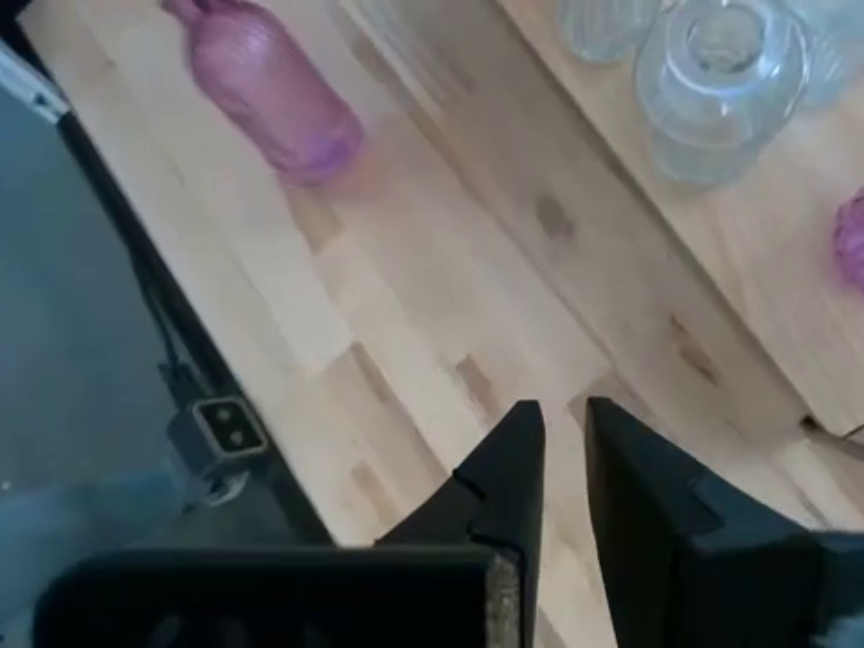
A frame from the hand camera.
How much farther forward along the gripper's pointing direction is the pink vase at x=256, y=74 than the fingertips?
25.2cm
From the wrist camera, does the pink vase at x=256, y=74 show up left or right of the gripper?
left
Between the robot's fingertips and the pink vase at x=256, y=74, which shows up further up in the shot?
the pink vase at x=256, y=74
